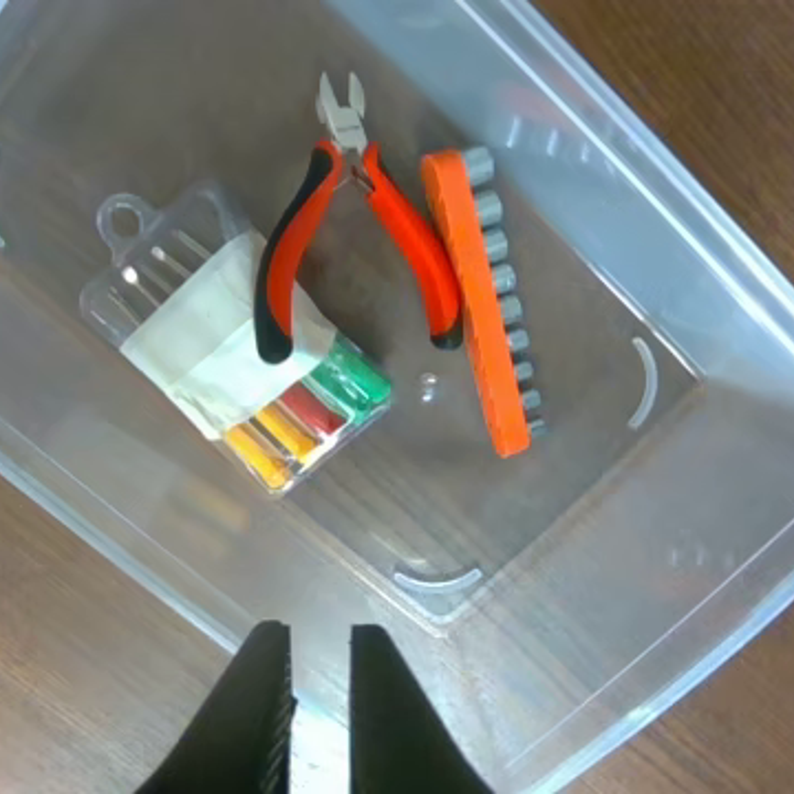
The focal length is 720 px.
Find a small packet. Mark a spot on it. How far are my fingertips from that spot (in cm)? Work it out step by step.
Where the fingertips would meet: pixel (311, 657), depth ≈ 9.5 cm
Small packet: pixel (279, 411), depth ≈ 27.5 cm
Ahead = object depth - fingertip depth = 27.5 - 9.5 = 18.0 cm
Right of the fingertips ≈ -1.3 cm
Down from the fingertips ≈ -2.8 cm
Total distance = sqrt(ahead^2 + right^2 + down^2) = sqrt(18.0^2 + (-1.3)^2 + (-2.8)^2) = 18.3 cm
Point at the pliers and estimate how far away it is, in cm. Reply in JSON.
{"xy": [347, 155], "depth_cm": 27.2}
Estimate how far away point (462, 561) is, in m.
0.320
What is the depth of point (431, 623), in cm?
32.7
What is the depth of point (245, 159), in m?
0.280
